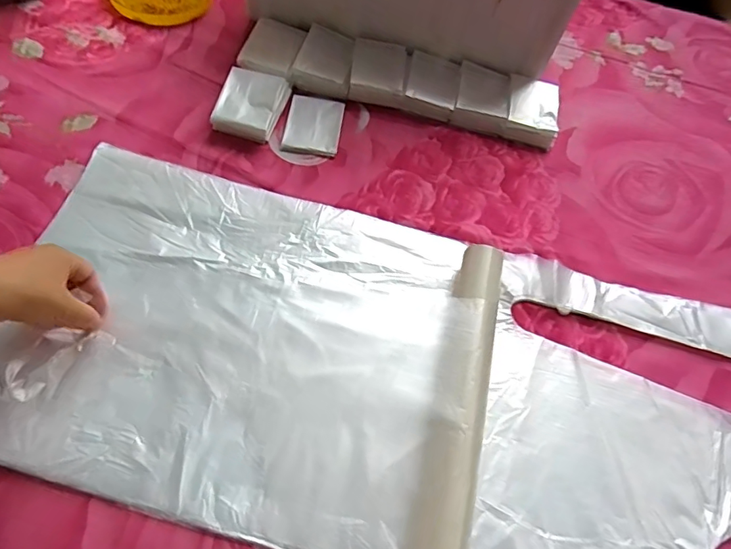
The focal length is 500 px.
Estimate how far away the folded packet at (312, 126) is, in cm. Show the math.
Opposite edges: (317, 97), (307, 154)
Actual size: about 6.7 cm
Size in pixels = sqrt((317 - 307)^2 + (154 - 97)^2) = 58 px
Depth = focal length * actual size / size in pixels = 500 * 6.7 / 58 = 57.8 cm
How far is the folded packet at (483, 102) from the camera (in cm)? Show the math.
Opposite edges: (489, 69), (476, 131)
Actual size: about 8.0 cm
Size in pixels = sqrt((489 - 476)^2 + (131 - 69)^2) = 63 px
Depth = focal length * actual size / size in pixels = 500 * 8.0 / 63 = 63.5 cm
